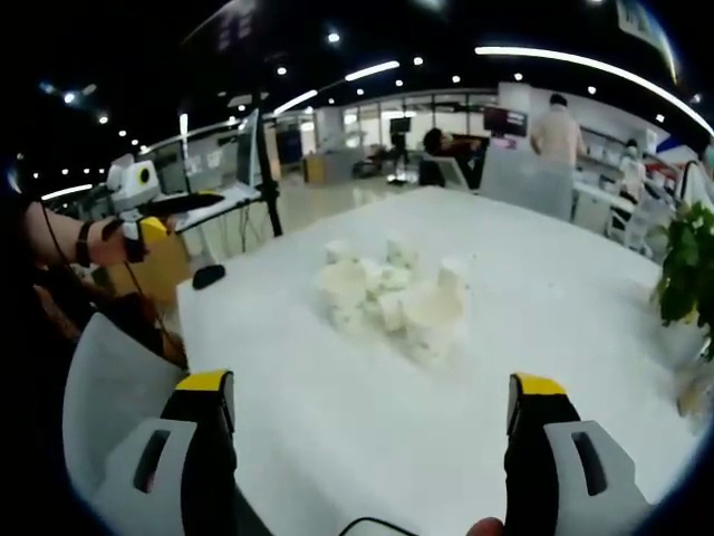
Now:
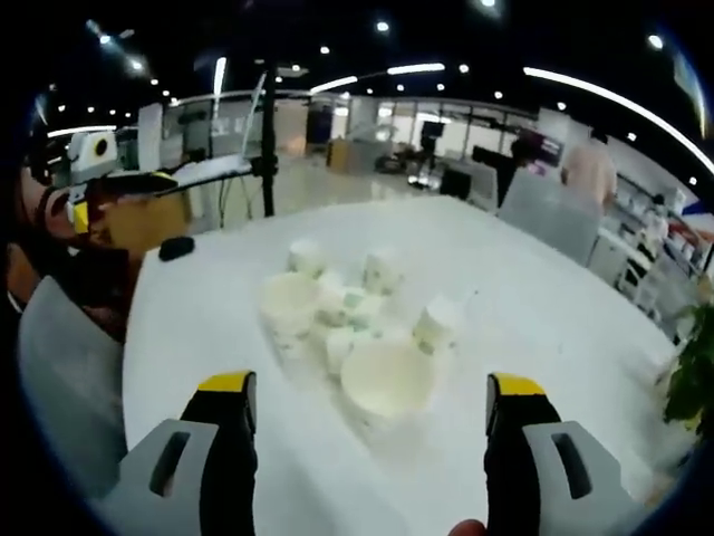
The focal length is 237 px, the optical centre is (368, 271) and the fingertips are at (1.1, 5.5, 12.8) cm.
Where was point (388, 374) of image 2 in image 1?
[433, 305]
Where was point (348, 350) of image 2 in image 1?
[398, 304]
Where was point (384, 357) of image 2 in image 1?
[426, 297]
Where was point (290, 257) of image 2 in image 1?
[328, 254]
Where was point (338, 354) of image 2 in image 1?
[391, 309]
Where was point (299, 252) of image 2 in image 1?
[334, 249]
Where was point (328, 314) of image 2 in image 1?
[370, 291]
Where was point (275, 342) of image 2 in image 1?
[335, 319]
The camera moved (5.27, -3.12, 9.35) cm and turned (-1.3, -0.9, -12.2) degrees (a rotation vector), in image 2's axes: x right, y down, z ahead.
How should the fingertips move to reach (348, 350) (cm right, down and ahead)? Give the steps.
Same point in image 1: (398, 304)
Lens distortion: small
With the camera's turn undone = (398, 304) rotated by (1.3, 0.9, 12.2) degrees = (395, 305)
Shift in x = 395 - 348 = 47 px
Pixels from centre = 395 - 368 = 27 px
Depth = (focal length · move right - pixels from centre · move ahead) / shift = (237 · 5.27 - 27 · 9.35) / 47 = (1248.99 - 252.45) / 47 = 996.54 / 47 = 21.2 cm
Right of the camera ≈ -1.9 cm
Down from the camera ≈ 7.3 cm
Offset = (right, down, depth) - fingertips = (-1.9, 7.3, 21.2) - (1.1, 5.5, 12.8) = (-3.0, 1.8, 8.4) cm
Would the fingertips close on that exact spot? no
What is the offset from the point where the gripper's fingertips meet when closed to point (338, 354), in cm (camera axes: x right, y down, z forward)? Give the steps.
Same point in image 1: (391, 309)
Lens distortion: small
With the camera's turn undone = (391, 309) rotated by (1.3, 0.9, 12.2) degrees = (387, 308)
Shift in x = 387 - 338 = 49 px
Pixels from centre = 387 - 368 = 19 px
Depth = (focal length · move right - pixels from centre · move ahead) / shift = (237 · 5.27 - 19 · 9.35) / 49 = (1248.99 - 177.65) / 49 = 1071.34 / 49 = 21.9 cm
Right of the camera ≈ -2.9 cm
Down from the camera ≈ 8.0 cm
Offset = (right, down, depth) - fingertips = (-2.9, 8.0, 21.9) - (1.1, 5.5, 12.8) = (-4.0, 2.5, 9.1) cm
Would the fingertips close on that exact spot? no
